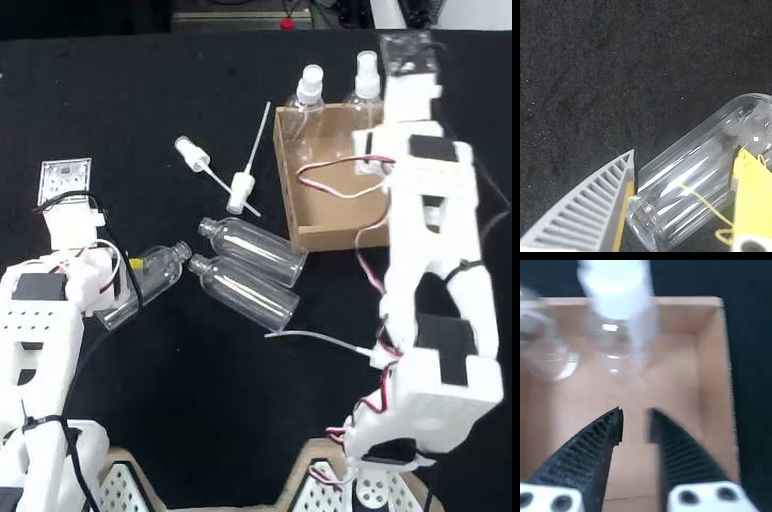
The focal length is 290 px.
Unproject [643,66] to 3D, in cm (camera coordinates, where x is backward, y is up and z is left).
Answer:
(-17.1, 3.5, 0.2)

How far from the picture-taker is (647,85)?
0.561 ft

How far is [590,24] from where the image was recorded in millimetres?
172

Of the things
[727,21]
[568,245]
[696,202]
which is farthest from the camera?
[727,21]

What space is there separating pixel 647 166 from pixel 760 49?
99mm

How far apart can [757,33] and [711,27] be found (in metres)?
0.029

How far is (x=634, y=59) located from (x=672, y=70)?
0.024 m

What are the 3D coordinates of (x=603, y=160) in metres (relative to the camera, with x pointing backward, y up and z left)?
(-0.172, -0.020, 0.025)

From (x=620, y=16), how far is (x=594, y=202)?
11.6 centimetres

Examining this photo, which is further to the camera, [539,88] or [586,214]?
[539,88]

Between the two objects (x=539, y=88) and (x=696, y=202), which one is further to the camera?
(x=539, y=88)

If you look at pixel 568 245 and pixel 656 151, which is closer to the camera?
pixel 568 245

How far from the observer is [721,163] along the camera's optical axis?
0.462ft

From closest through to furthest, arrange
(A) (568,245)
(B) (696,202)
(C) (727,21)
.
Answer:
1. (A) (568,245)
2. (B) (696,202)
3. (C) (727,21)

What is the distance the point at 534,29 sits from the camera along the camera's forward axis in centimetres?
17.3

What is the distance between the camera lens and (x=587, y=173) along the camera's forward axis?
172 millimetres

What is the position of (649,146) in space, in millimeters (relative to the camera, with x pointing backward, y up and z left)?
(-172, -12, -2)

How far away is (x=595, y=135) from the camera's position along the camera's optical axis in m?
0.172

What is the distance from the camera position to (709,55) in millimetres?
170

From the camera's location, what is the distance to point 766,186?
0.105 metres

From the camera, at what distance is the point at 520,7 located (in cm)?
17.3

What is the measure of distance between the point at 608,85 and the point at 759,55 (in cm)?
9.3

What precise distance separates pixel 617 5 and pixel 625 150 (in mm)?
87
